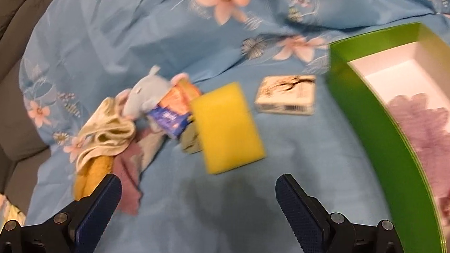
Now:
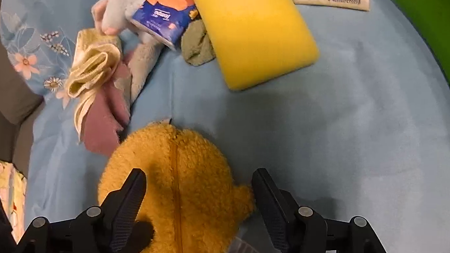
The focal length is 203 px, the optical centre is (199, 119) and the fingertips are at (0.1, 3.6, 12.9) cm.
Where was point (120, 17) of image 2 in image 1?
[137, 109]
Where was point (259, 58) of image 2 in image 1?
[227, 156]
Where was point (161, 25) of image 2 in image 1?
[168, 124]
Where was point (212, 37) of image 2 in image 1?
[201, 140]
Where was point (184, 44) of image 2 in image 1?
[182, 139]
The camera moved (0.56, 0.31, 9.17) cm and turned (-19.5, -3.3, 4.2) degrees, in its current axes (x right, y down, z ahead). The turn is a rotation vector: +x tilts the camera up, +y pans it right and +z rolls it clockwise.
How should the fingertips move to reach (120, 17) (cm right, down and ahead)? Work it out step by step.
Match in image 1: (137, 109)
Lens distortion: too large to triangulate
Estimated depth ~ 18.9 cm
Right of the camera ~ -8.6 cm
Down from the camera ~ -11.0 cm
Offset = (right, down, depth) - fingertips = (-8.6, -11.0, 18.9) - (0.1, 3.6, 12.9) = (-8.7, -14.6, 6.0) cm
Between the fingers? no
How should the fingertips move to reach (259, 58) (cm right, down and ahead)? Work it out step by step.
Match in image 1: (227, 156)
Lens distortion: too large to triangulate
Estimated depth ~ 11.9 cm
Right of the camera ~ 3.7 cm
Down from the camera ~ -3.8 cm
Offset = (right, down, depth) - fingertips = (3.7, -3.8, 11.9) - (0.1, 3.6, 12.9) = (3.6, -7.4, -1.0) cm
Between the fingers? no
